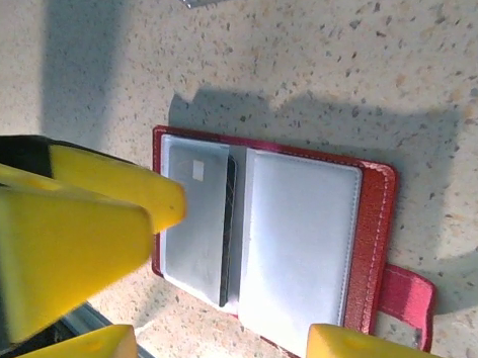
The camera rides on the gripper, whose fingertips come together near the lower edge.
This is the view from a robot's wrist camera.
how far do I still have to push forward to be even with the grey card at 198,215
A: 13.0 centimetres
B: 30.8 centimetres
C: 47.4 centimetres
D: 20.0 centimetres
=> A
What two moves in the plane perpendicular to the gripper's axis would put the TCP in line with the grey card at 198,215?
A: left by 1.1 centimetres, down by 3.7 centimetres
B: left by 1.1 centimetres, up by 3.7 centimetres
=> A
